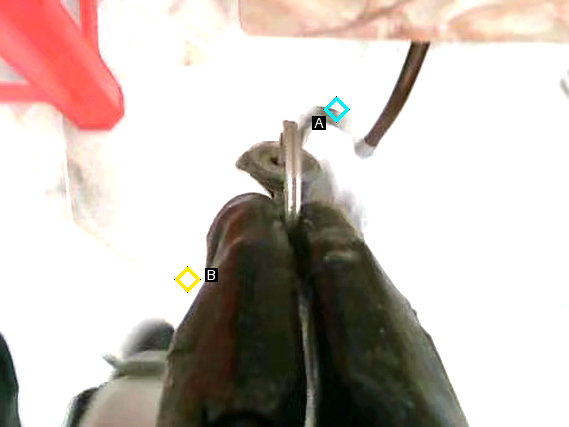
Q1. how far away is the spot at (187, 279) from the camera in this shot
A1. 646 mm

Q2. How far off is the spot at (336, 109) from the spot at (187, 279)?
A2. 327 mm

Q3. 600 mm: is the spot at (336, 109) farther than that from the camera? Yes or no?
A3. Yes

